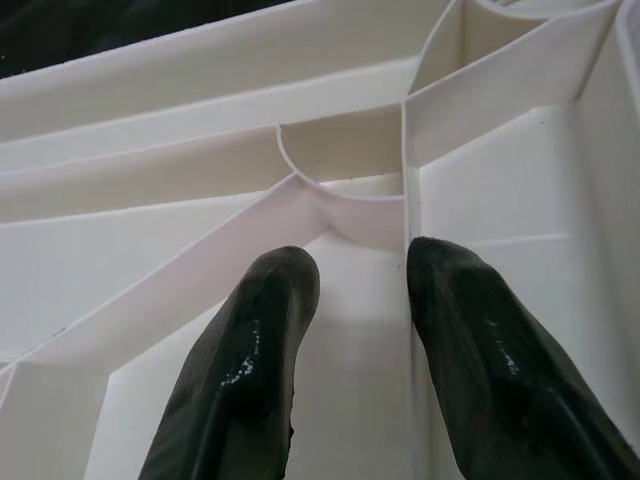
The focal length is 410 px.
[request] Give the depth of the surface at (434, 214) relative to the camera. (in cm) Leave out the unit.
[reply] 13.0
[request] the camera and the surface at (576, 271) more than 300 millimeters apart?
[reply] no
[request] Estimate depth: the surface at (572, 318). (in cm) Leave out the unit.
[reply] 10.2
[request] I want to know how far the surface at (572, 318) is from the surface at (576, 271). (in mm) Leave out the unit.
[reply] 13
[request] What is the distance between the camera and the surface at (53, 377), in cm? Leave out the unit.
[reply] 13.7
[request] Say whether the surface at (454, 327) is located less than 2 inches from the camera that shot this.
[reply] no
